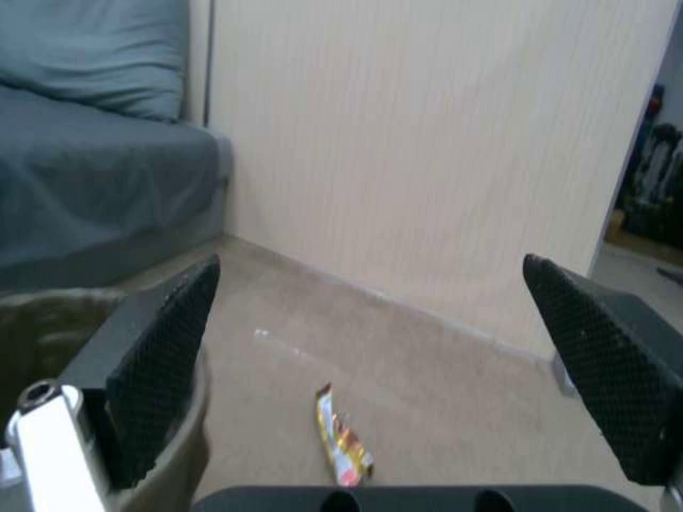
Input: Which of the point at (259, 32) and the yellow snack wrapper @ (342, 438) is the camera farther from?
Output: the point at (259, 32)
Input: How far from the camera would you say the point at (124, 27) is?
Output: approximately 109.4 cm
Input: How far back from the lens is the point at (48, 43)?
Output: approximately 101.8 cm
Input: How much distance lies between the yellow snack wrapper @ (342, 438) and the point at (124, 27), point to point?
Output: approximately 114.7 cm
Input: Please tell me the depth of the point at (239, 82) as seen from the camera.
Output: approximately 120.9 cm
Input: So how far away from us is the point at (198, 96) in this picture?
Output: approximately 127.0 cm
